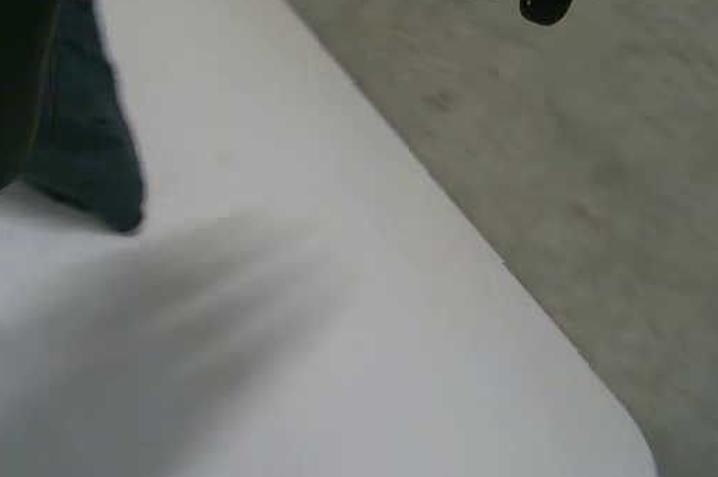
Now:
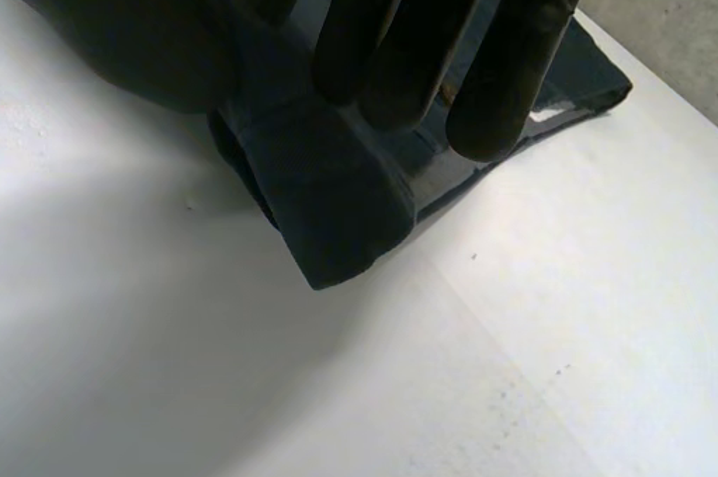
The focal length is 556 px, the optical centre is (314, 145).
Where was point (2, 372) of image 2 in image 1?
out of view
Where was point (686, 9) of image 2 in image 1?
[393, 48]
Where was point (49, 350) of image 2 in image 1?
out of view
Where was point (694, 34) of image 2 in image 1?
[398, 70]
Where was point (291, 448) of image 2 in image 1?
out of view
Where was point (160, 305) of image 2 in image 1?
out of view
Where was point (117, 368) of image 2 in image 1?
out of view
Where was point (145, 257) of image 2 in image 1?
out of view
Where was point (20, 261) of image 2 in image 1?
out of view
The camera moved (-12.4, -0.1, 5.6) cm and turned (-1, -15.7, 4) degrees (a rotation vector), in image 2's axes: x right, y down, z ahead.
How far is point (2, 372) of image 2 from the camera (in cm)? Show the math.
In image 1: out of view, so can't triangulate
Estimated depth ≈ 12.5 cm
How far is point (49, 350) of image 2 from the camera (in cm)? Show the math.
In image 1: out of view, so can't triangulate
Estimated depth ≈ 13.2 cm
